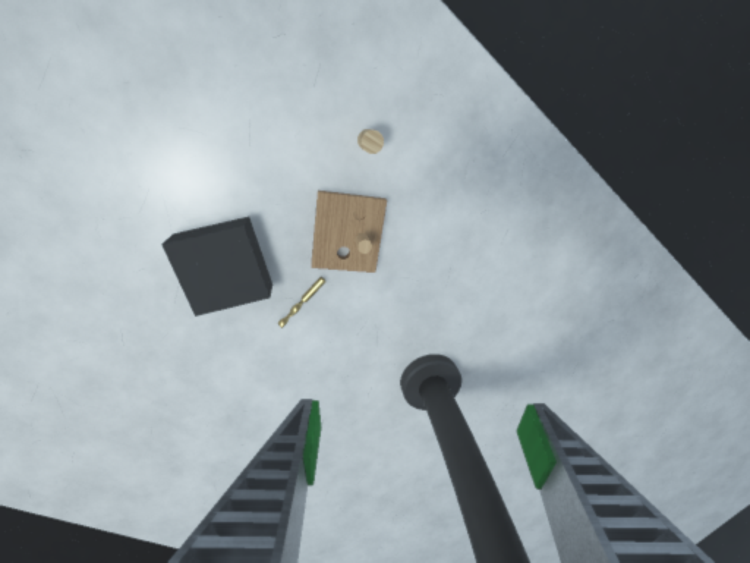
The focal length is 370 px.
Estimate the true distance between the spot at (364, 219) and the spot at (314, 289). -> 10.6 centimeters
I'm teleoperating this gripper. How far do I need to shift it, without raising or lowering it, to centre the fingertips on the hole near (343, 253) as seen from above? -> 5.8 centimeters
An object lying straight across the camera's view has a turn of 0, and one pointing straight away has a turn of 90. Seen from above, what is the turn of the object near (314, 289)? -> 46°
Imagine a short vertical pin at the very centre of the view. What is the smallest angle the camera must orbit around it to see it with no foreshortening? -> 64°
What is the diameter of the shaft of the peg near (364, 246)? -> 1.6 centimeters
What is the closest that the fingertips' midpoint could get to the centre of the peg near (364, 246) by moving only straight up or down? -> 4.8 centimeters
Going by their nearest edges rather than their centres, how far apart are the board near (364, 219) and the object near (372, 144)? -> 4.9 centimeters
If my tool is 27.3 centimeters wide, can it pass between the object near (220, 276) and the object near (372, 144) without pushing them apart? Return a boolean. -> false
